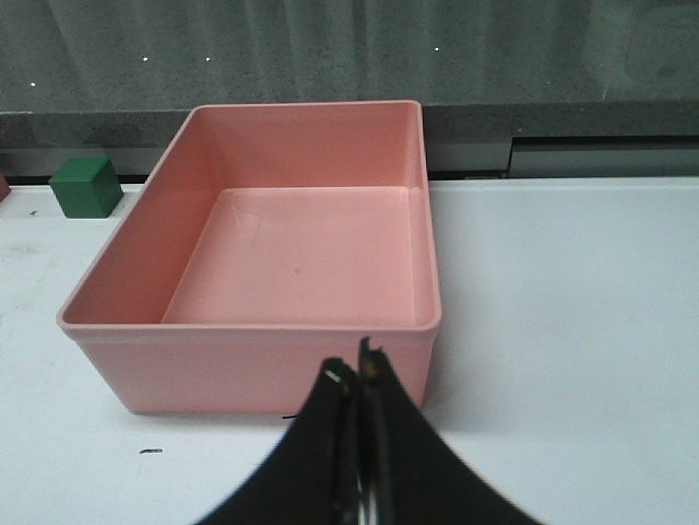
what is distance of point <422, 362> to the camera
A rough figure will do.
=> 34 cm
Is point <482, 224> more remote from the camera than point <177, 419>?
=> Yes
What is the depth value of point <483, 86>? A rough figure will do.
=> 59 cm
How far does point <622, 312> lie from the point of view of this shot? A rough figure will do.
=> 45 cm
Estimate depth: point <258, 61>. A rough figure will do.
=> 69 cm
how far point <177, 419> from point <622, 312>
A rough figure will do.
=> 37 cm
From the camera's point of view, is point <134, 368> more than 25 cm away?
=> Yes
